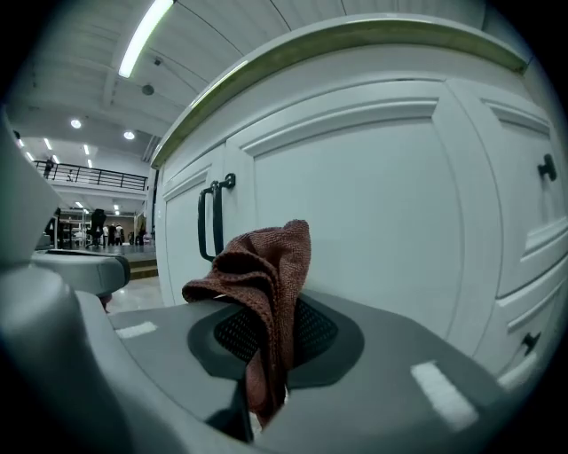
(1) Measure how far pixel (195, 254) and the cloth at (262, 265) are from each other. In mm, please. Format: JSON
Solution: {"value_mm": 184}
(2) How far away from the viewer does the cloth at (262, 265) sit in mm? Format: JSON
Solution: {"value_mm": 81}
(3) Please tell me the depth of pixel (272, 125) as seen from the camera. In mm, please. Format: JSON
Solution: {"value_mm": 132}
(4) depth check: pixel (181, 329) beyond pixel (322, 256)? Format: JSON
Solution: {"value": false}
(5) Could you estimate how far pixel (195, 254) is from the camera in mm? Format: JSON
Solution: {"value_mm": 202}
(6) How far does pixel (337, 155) lie from the point of view of this shot in mm? Format: JSON
Solution: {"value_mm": 105}
